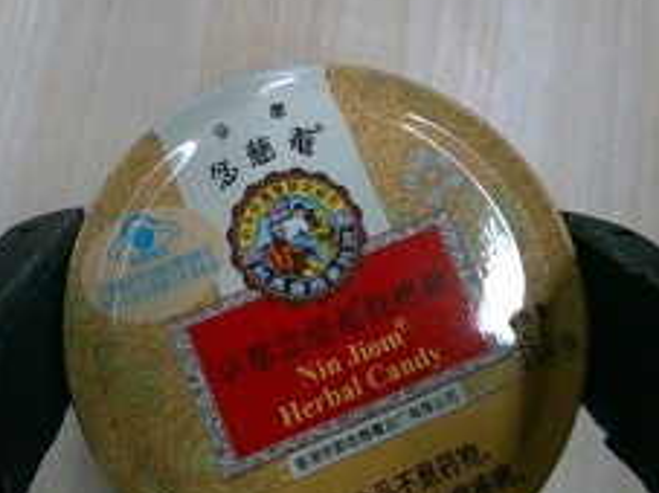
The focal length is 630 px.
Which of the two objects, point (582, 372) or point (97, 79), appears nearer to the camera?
point (582, 372)

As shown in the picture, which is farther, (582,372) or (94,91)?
(94,91)

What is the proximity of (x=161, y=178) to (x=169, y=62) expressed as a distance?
4.9cm

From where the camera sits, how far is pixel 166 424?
2.96 inches

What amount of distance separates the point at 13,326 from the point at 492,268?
0.058m

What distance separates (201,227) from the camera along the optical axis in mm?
78

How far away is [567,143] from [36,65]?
0.106 metres

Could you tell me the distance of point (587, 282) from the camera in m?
0.092

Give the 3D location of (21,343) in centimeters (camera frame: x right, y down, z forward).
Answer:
(-3.6, 1.1, 7.0)

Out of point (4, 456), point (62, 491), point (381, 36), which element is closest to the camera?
point (4, 456)

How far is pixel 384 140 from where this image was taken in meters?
0.082

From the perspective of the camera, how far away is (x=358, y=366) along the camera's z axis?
0.259 feet

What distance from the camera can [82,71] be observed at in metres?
0.115

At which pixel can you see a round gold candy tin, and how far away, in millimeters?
(326,308), 79 millimeters

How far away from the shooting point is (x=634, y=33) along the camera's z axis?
0.445 ft

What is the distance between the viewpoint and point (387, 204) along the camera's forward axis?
0.268 ft

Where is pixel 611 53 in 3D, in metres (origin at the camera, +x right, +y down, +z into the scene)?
(0.058, -0.040, 0.134)
